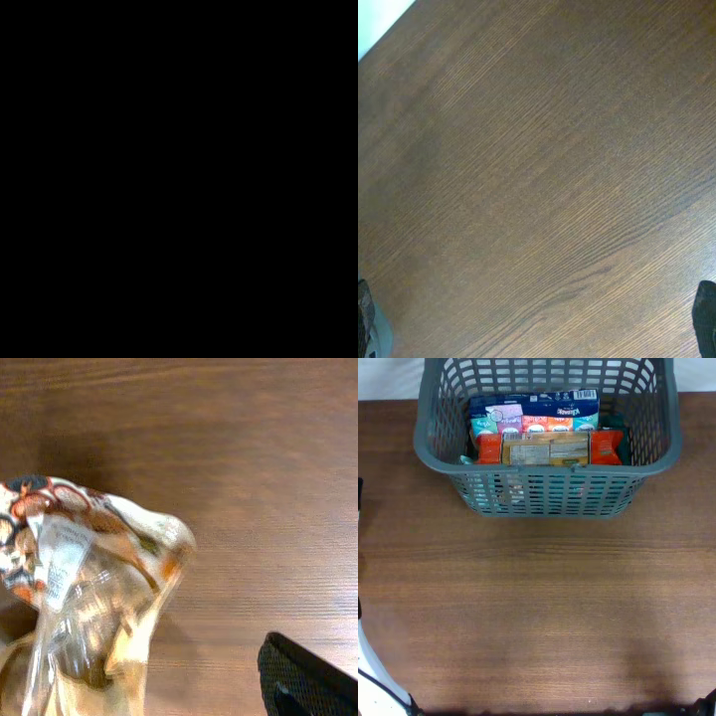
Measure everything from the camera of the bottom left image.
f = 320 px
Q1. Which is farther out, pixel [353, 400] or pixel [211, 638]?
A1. pixel [211, 638]

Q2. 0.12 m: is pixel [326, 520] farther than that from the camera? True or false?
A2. true

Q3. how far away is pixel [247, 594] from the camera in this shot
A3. 0.205 m

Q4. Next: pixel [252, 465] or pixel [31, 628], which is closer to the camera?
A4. pixel [252, 465]

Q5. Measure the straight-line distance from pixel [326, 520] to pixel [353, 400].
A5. 0.061 m

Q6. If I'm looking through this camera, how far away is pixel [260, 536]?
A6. 0.193 m

